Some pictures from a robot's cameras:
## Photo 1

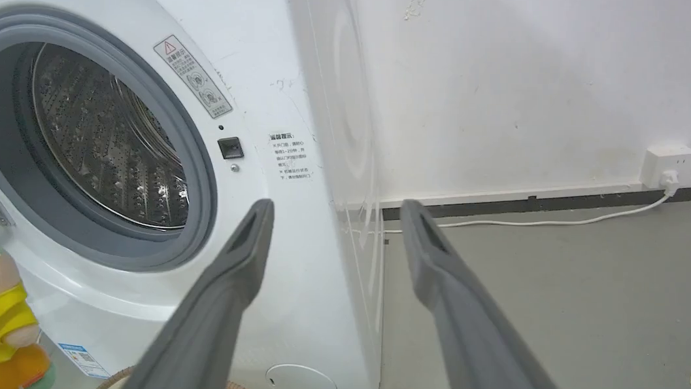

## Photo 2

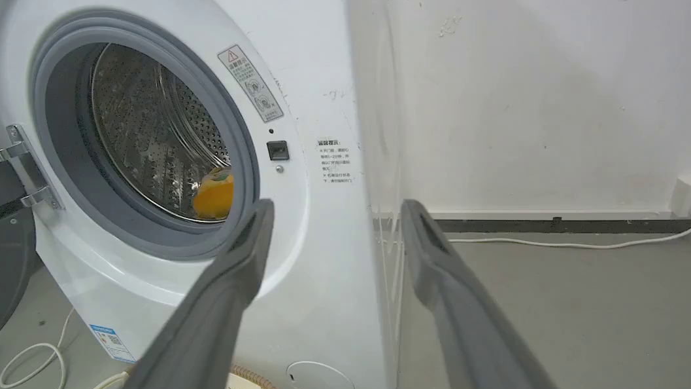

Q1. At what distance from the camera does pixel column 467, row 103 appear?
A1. 30.2 inches

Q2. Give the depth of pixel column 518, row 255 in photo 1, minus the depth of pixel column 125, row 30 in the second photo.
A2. 17.5 inches

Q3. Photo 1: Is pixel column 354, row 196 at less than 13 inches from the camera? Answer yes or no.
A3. no

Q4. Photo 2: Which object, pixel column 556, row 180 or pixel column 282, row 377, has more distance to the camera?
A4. pixel column 556, row 180

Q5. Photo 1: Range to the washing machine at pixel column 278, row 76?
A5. 10.0 inches

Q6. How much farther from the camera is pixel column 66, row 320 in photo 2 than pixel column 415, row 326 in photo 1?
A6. 6.4 inches

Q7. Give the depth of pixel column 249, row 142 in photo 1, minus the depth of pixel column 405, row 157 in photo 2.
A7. -21.8 inches

